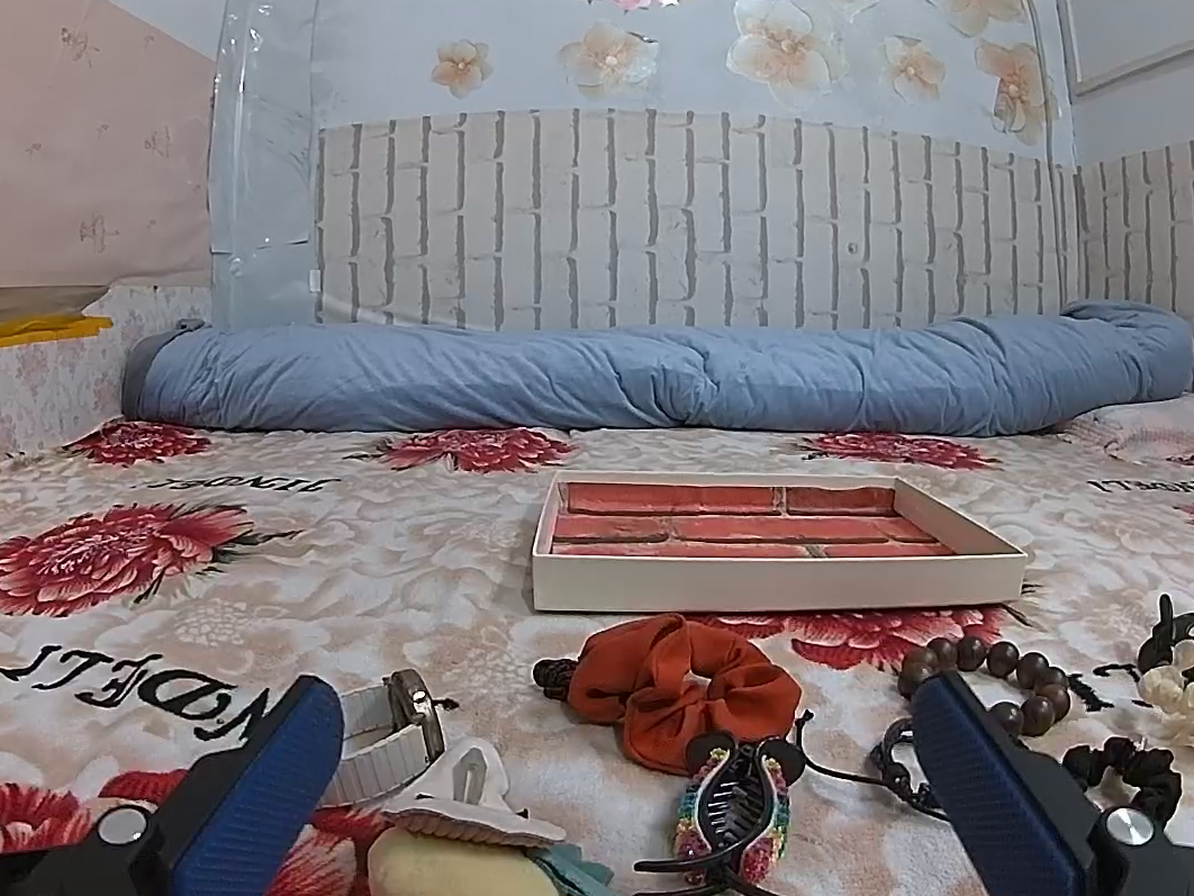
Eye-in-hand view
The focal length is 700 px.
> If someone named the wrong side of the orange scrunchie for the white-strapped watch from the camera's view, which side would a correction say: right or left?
Left.
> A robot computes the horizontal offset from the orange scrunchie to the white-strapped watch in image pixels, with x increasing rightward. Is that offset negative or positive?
Negative.
